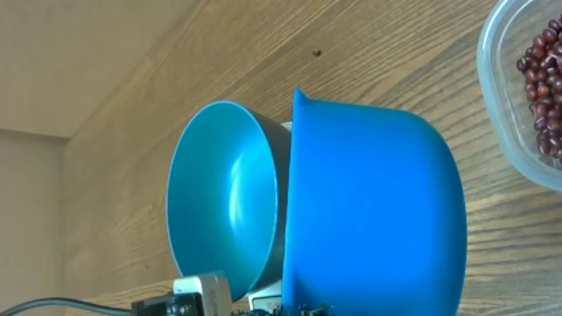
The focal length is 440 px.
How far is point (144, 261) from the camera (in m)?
0.678
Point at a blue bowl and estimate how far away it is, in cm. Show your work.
Location: (374, 262)
Edges: (287, 228), (466, 239)
Size in pixels = √((466 - 287)² + (239 - 228)²) = 179 px
True size ≈ 4.0 cm
Depth = focal length × true size / size in pixels = 440 × 4.0 / 179 = 9.8 cm
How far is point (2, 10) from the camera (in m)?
0.585
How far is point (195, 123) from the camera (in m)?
0.388
